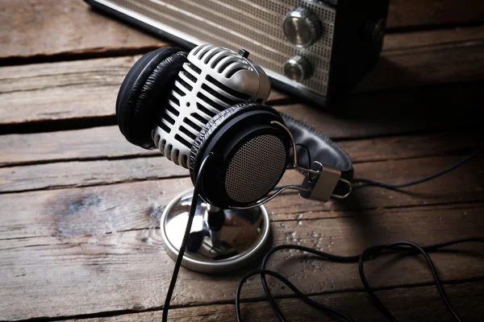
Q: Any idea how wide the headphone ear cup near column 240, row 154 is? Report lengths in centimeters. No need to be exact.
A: I'd estimate 7 centimeters.
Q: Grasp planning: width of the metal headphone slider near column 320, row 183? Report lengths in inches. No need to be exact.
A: 1 inch wide.
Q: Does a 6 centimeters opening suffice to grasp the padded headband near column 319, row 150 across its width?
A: Yes
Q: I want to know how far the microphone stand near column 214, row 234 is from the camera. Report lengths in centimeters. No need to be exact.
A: 71 centimeters or so.
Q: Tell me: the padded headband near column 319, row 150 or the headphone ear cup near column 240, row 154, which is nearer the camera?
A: The nearer one is the headphone ear cup.
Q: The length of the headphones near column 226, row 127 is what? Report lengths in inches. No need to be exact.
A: Best guess, 7 inches.
